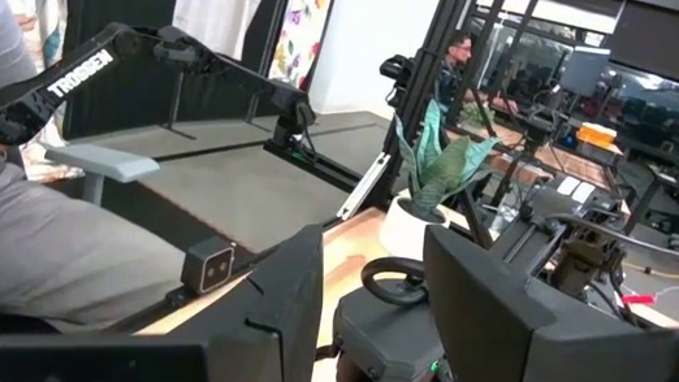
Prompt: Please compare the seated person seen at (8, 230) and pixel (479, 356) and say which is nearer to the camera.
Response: Pixel (479, 356).

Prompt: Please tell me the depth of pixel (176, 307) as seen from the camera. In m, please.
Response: 0.438m.

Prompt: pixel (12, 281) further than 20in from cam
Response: Yes.

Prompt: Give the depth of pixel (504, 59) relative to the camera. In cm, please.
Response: 330.3cm.

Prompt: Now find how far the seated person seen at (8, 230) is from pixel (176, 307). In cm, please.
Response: 36.0cm.

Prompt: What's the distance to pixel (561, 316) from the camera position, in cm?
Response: 6.3cm.

